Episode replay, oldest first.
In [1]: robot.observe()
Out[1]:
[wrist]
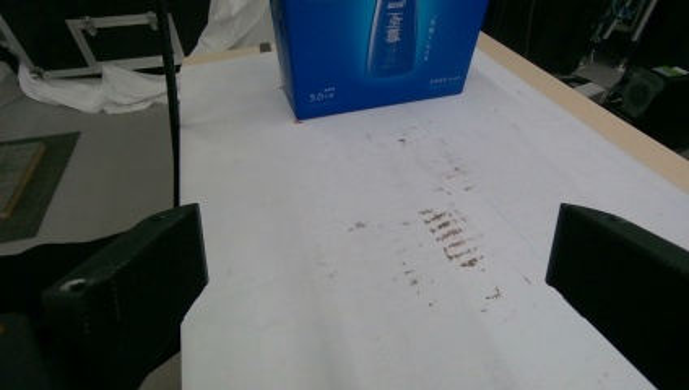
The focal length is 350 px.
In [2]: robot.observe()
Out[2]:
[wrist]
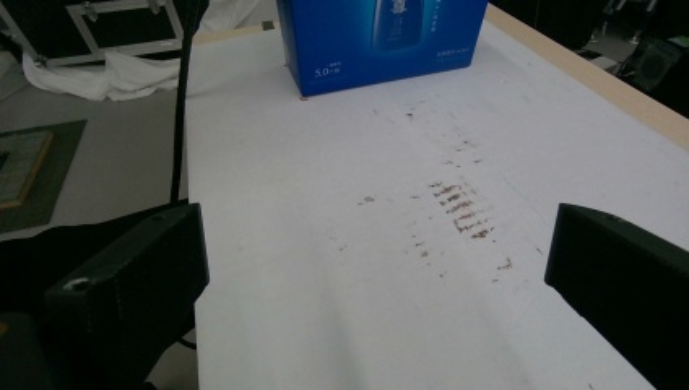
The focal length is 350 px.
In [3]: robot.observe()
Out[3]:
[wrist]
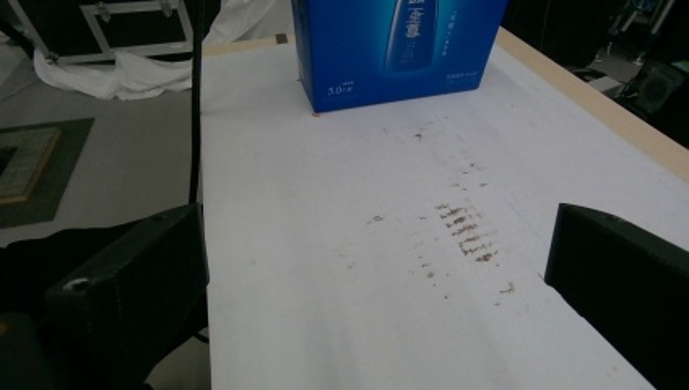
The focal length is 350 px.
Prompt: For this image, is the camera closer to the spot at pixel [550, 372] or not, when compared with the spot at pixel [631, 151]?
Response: yes

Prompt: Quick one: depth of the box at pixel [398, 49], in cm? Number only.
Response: 43.2

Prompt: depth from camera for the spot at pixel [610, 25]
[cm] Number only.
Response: 184.3

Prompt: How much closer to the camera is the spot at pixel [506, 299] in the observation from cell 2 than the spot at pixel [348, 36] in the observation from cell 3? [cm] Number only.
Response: 14.2

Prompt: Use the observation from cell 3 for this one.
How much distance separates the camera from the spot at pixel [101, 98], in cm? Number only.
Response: 166.5

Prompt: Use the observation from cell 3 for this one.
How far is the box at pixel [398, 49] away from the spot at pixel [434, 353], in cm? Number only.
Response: 34.2

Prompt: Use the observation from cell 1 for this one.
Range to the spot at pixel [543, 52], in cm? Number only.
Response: 191.9

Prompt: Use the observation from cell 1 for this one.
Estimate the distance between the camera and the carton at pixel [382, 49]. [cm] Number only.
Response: 42.5

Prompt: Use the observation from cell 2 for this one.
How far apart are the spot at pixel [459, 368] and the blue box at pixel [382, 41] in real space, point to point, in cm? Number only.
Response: 36.1

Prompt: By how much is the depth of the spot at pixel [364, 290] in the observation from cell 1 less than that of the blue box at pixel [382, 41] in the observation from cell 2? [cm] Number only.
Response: 14.1

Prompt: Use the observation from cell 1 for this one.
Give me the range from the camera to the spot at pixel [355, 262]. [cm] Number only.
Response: 30.8

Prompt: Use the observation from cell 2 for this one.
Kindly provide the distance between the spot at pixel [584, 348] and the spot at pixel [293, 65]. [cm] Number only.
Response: 41.7

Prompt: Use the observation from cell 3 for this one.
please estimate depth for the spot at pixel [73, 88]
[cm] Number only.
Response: 167.7

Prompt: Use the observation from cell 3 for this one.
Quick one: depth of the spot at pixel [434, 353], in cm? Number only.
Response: 25.9

